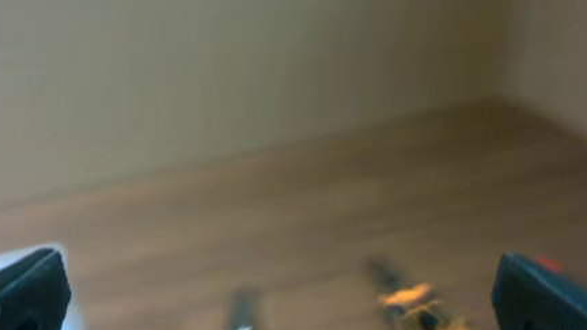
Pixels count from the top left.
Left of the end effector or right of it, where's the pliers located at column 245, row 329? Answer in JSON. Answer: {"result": "left"}
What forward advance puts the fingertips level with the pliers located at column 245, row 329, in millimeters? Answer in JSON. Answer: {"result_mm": 206}
